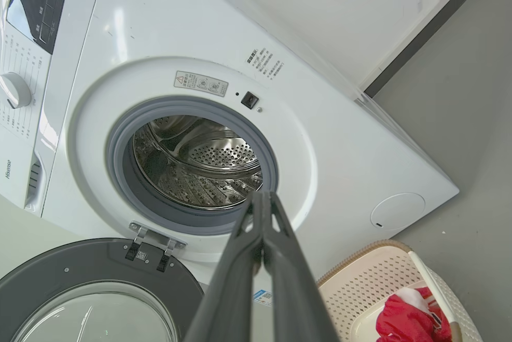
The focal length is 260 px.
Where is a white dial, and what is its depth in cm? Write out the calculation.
Location: (14, 86)
Edges: (4, 94), (26, 83)
Size in pixels = √((26 - 4)² + (94 - 83)²) = 25 px
True size ≈ 3.9 cm
Depth = focal length × true size / size in pixels = 260 × 3.9 / 25 = 40.6 cm
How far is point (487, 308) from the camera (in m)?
0.423
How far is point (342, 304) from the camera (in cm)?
59.4
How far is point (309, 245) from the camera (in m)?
0.625
